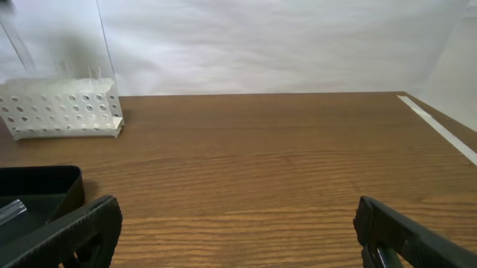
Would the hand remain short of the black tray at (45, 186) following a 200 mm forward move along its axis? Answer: No
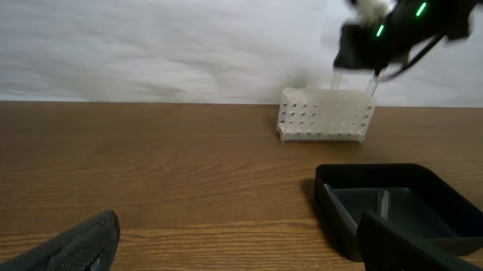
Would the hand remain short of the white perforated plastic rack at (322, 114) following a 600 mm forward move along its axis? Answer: No
